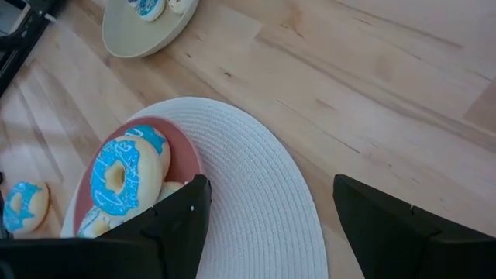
Question: Mirror this picture across its horizontal midline: is the blue-iced donut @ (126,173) now right or left of centre?
A: right B: left
Answer: B: left

Question: Suppose the picture is rotated 270 degrees counterclockwise. Is the white plate @ (135,37) then in the top or bottom half?
A: bottom B: top
Answer: B: top

Question: If the robot turned its wrist camera as little as possible so that the white plate @ (135,37) ended up dead centre, would it turn left or right?
A: left B: right
Answer: A: left

